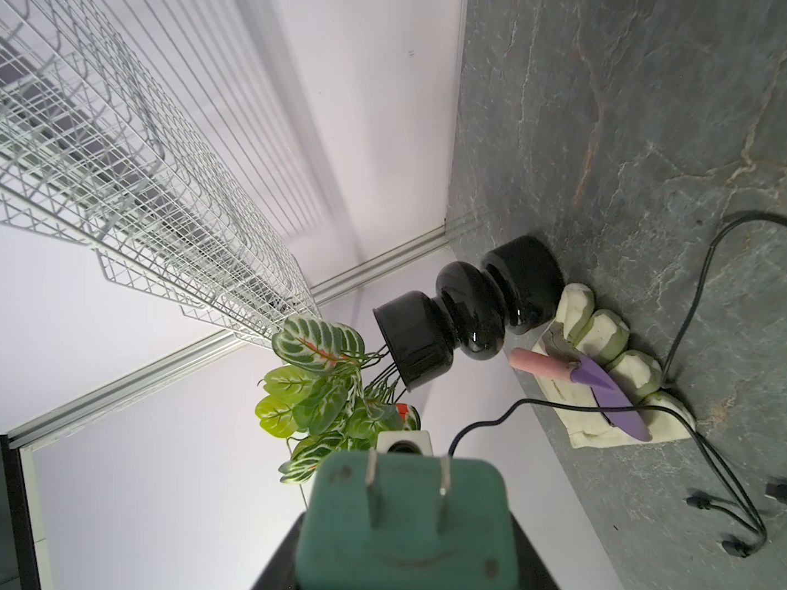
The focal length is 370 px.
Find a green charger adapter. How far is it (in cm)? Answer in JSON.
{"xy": [405, 549], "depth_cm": 6.5}
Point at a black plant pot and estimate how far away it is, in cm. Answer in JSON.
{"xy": [493, 298], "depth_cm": 36.8}
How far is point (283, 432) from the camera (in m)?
0.320
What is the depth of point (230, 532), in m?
0.703
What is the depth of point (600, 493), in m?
0.501
